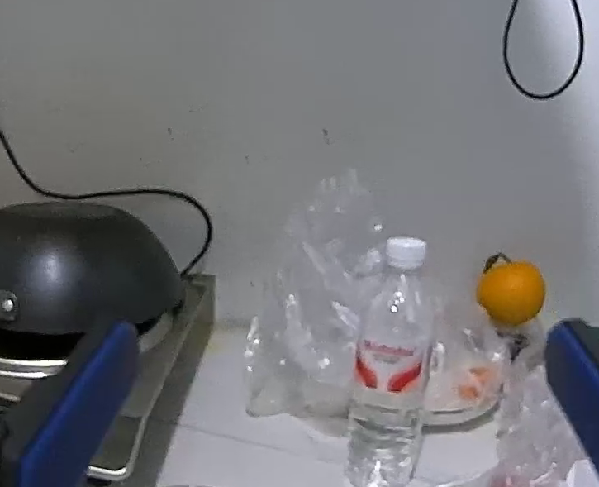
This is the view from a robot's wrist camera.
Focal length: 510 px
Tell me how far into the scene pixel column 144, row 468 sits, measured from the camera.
42.1 cm.

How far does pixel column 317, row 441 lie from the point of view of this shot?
49.2 cm.

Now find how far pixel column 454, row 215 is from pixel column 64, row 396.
69.2 cm.

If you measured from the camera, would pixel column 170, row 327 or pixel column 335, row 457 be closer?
Pixel column 335, row 457.

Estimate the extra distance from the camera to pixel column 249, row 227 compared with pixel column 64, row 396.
65.1 cm.

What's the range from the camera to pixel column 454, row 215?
71.9 cm.

